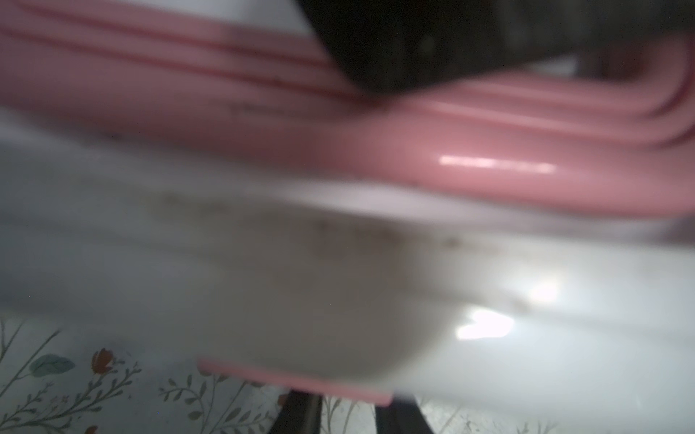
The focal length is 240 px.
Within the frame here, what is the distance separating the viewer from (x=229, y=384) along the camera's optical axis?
0.131 m

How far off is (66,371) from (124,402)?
0.037m

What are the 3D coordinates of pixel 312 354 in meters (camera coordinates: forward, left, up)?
(0.048, 0.007, -0.025)

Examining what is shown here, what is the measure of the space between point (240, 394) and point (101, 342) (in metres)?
0.083

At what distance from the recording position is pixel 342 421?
0.128 metres

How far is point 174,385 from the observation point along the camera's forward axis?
13.0 cm

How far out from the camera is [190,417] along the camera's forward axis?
12.7 cm

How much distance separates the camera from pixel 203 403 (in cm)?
12.9

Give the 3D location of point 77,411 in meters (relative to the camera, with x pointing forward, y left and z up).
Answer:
(0.127, 0.141, -0.095)

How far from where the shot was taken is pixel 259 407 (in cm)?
12.9

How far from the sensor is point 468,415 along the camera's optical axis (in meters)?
0.129

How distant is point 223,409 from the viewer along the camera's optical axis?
5.04 inches

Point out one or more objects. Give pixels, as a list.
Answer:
- small pink latch (293,383)
